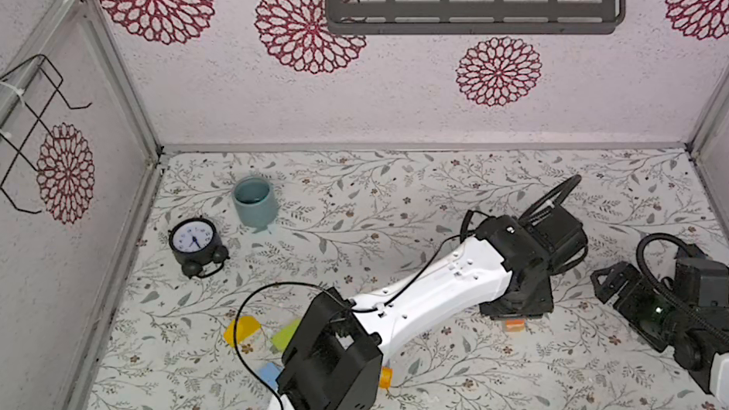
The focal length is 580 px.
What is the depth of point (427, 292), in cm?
58.9
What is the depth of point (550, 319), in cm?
98.2
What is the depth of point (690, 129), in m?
1.255
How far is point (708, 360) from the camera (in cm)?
62.7
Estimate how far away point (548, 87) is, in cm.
118.1
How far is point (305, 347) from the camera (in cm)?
57.8
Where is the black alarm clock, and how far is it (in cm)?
(195, 242), 105.0 cm
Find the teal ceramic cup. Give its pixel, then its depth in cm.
(256, 205), 105.8 cm
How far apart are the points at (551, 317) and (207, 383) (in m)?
0.577
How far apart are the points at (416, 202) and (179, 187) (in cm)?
48.4
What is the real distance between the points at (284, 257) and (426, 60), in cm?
46.8
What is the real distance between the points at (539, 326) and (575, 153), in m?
0.434
